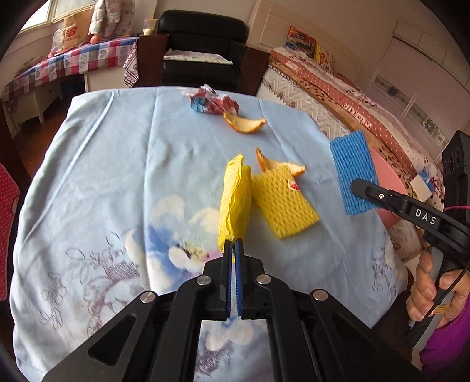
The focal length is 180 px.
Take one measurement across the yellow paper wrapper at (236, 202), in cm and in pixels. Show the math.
Physical span ~ 2.6 cm
Edges: (221, 201), (250, 204)
Span in pixels = sqrt((250 - 221)**2 + (204 - 201)**2) = 29 px
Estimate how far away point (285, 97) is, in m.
0.995
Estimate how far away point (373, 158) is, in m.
0.380
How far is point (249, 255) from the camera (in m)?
0.157
